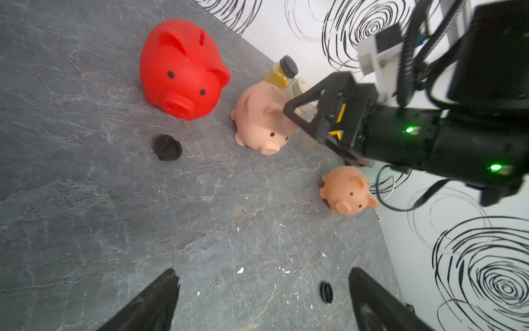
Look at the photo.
Prompt: Estimate the left/right move needed to align the gripper with the peach-tan piggy bank. Measure in centimetres. Number only. Positive means right.
Response: +19.5

Prompt: How far to go forward till I'm level with the peach-tan piggy bank (centimetres)? Number only.
Response: 29.1

